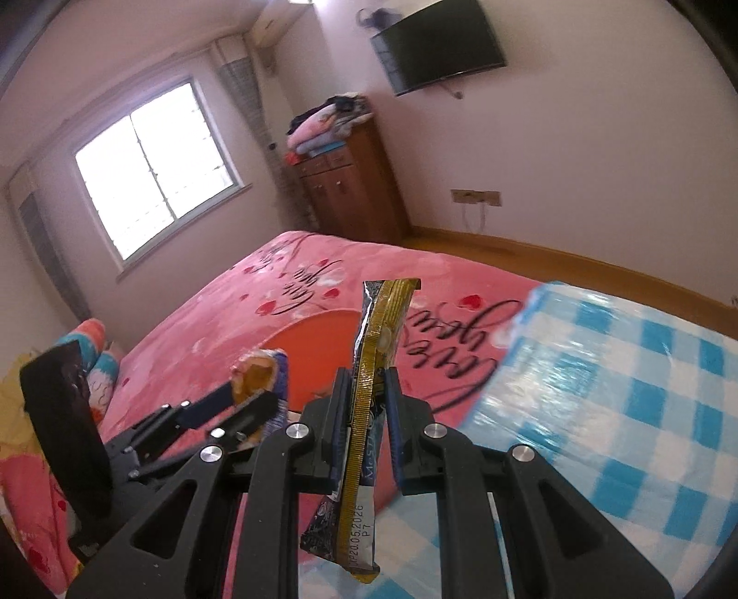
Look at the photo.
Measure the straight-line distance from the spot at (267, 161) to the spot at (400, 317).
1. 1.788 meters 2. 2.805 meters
2.
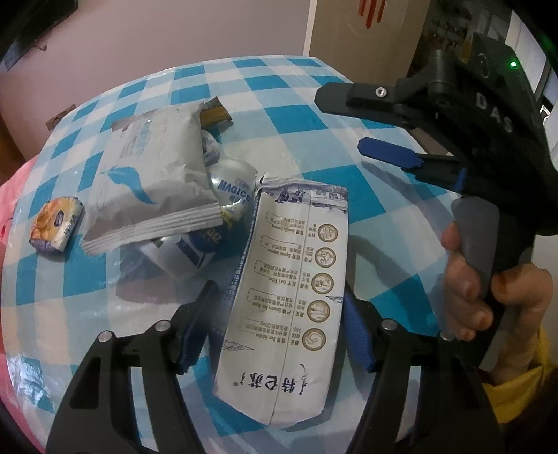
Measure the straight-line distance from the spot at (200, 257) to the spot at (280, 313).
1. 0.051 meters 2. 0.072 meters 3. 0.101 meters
1.
